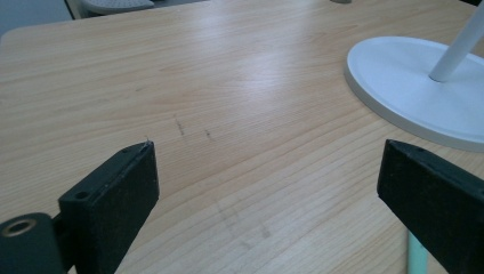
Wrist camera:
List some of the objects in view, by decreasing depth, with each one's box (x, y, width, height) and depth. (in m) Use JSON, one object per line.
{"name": "white round lamp base", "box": [345, 37, 139, 115], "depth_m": 0.291}
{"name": "light green stick", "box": [408, 231, 20, 43], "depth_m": 0.161}

